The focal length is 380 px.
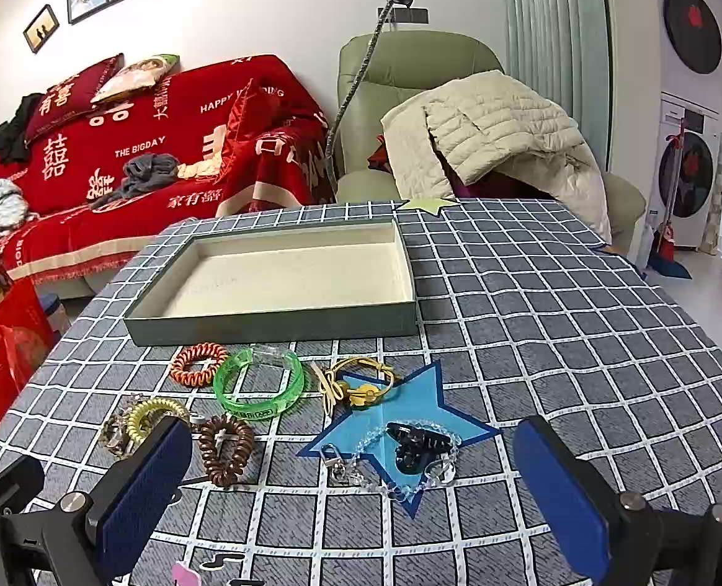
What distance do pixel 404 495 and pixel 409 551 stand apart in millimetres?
38

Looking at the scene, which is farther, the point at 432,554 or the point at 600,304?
the point at 600,304

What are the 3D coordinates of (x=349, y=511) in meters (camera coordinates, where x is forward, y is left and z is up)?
(0.198, 0.006, -0.128)

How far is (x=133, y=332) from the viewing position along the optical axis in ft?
1.11

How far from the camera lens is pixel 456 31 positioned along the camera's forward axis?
1619 millimetres

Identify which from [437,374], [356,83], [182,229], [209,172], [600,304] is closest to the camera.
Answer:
[437,374]

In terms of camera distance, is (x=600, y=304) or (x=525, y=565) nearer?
(x=525, y=565)

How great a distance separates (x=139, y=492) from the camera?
0.07 metres

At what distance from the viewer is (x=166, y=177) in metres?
1.39

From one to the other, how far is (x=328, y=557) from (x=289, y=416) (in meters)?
0.12

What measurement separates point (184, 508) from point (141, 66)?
6.896 ft

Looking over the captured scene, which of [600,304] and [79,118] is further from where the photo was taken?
[79,118]

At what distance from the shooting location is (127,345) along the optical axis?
35.2 centimetres

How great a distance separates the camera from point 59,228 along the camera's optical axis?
1229mm

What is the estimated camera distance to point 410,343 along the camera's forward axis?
33.1cm

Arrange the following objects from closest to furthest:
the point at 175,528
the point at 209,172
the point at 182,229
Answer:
1. the point at 175,528
2. the point at 182,229
3. the point at 209,172

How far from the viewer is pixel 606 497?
0.202 feet

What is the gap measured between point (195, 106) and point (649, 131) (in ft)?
6.65

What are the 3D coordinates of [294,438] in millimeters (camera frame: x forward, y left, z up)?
(249, 46, -100)

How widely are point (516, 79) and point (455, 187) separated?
126.2 centimetres

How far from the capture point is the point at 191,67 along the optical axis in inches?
65.36

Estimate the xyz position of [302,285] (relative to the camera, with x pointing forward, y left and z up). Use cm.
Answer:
(42.7, 6.6, 0.9)

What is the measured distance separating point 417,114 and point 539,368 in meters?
0.83
